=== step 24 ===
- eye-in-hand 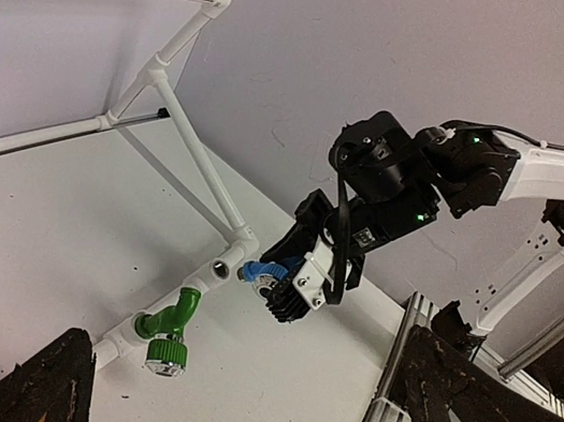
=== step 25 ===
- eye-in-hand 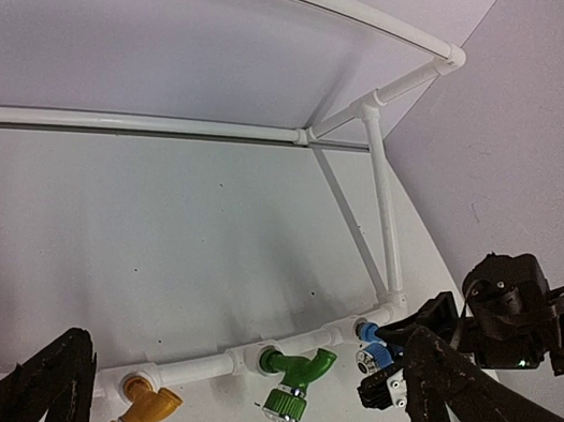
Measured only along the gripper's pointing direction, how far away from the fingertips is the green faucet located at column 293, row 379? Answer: Approximately 0.127 m
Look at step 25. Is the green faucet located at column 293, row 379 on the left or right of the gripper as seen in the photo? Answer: Right
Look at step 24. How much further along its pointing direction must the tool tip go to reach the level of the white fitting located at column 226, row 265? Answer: Approximately 0.328 m
